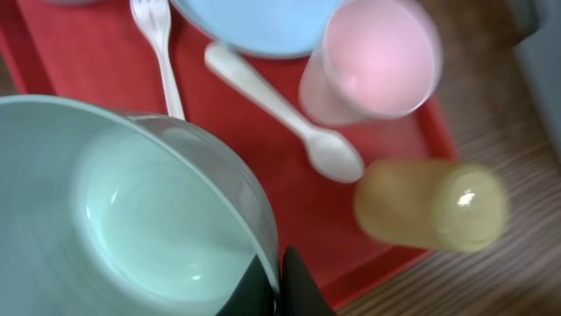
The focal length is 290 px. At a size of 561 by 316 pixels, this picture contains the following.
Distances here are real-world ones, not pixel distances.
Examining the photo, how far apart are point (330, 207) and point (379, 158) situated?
0.208ft

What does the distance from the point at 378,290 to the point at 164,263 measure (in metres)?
0.196

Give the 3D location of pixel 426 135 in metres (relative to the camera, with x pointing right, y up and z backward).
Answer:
(0.136, 0.022, -0.265)

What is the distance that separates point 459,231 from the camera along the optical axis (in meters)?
0.169

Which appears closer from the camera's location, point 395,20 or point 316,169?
point 395,20

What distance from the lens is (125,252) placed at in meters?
0.126

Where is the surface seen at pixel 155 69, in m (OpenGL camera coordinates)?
(-0.097, 0.069, -0.219)

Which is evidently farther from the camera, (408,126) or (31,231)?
(408,126)

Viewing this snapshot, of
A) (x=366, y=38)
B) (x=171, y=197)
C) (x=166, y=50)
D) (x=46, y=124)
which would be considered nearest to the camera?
(x=46, y=124)

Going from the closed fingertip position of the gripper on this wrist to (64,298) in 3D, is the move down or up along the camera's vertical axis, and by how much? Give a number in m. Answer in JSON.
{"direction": "down", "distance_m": 0.023}

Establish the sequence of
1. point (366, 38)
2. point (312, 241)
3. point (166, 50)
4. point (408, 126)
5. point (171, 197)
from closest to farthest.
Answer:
point (171, 197) < point (366, 38) < point (166, 50) < point (312, 241) < point (408, 126)

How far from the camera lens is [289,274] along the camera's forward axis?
7.2 cm

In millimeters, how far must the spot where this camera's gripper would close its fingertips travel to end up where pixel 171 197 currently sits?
53

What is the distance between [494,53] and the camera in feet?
0.973

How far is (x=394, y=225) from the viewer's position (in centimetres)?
20.4

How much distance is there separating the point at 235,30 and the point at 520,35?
0.308 metres

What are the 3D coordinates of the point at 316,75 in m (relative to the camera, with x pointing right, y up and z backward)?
(0.023, 0.054, -0.185)

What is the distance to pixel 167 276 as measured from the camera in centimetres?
12.7

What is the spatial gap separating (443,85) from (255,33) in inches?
7.43

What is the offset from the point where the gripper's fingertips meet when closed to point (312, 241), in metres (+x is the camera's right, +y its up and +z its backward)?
(0.027, -0.035, -0.141)

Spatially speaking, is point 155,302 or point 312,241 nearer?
point 155,302

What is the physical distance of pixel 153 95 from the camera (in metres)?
0.217

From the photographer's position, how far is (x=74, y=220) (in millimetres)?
119

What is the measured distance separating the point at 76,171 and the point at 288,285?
9.9 centimetres

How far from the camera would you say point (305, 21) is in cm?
24.6

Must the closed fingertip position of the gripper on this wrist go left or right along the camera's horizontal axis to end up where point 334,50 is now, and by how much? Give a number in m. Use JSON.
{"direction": "right", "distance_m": 0.031}

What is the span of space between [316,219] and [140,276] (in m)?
0.145
